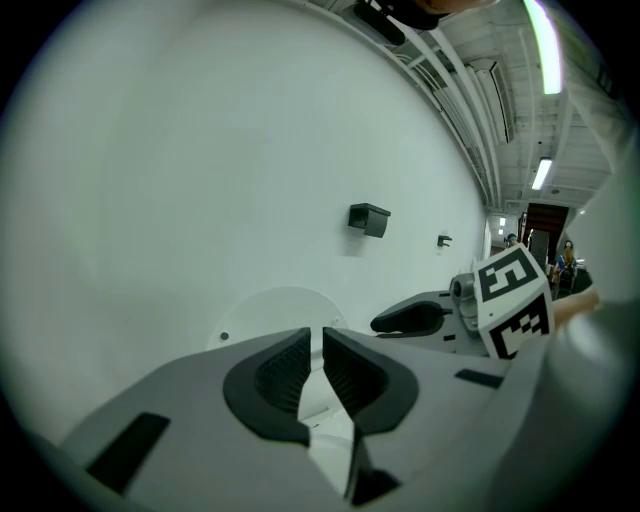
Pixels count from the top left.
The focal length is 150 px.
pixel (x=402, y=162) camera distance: 80 centimetres.
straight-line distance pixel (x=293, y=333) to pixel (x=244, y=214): 49 centimetres.
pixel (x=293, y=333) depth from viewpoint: 10 centimetres.
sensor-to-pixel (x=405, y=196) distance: 86 centimetres.
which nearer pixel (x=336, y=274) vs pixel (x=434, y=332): Pixel (x=434, y=332).
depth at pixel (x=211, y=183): 41 centimetres.
